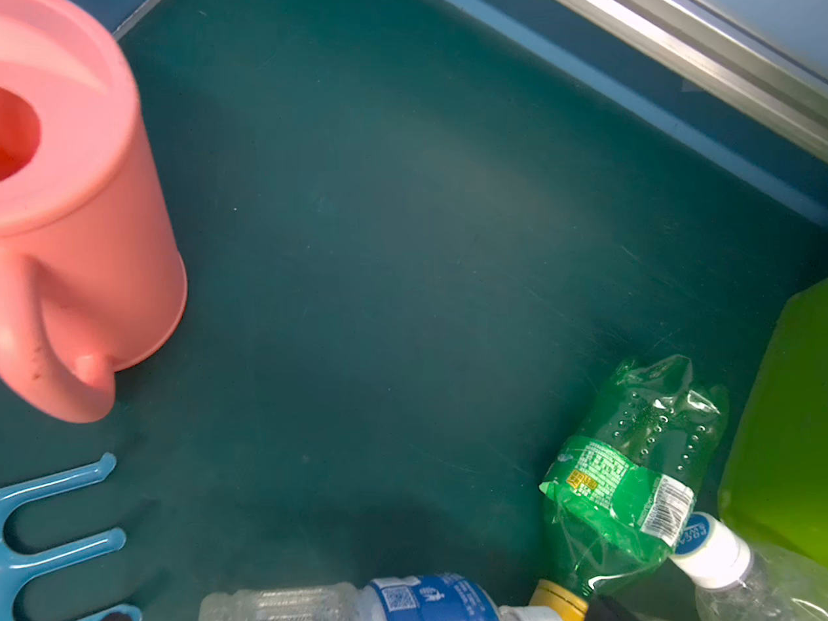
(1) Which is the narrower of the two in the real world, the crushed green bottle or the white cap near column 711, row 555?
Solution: the white cap
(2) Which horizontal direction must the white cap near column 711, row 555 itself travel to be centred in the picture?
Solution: left
